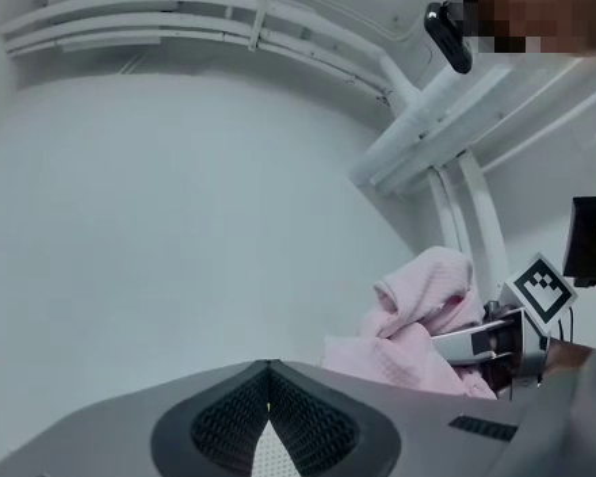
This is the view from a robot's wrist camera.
Question: Calculate the distance from pixel (282, 166) to pixel (436, 123). [inches] Round it. Digits only.
Answer: 33

Question: How far from the camera would you say pixel (80, 321) is in inches? Round it. Digits only.
Answer: 17

Question: From this vantage point, how far off is pixel (282, 166) in inches? Round it. Digits only.
Answer: 41

Question: Given pixel (436, 123) and pixel (91, 237), return the one farther from the camera.
Answer: pixel (436, 123)

Question: Distance of pixel (310, 193) from the lens in inches? Round it. Digits only.
Answer: 42

Question: From the camera, how far is pixel (197, 224) in inches? Round it. Digits only.
Answer: 30

Question: Distance of pixel (438, 232) from camera < 90 inches? Yes or no?
Answer: yes

Question: How far apart are pixel (438, 232) and pixel (91, 237) in real space, point to point in inches? Round it. Digits only.
Answer: 72

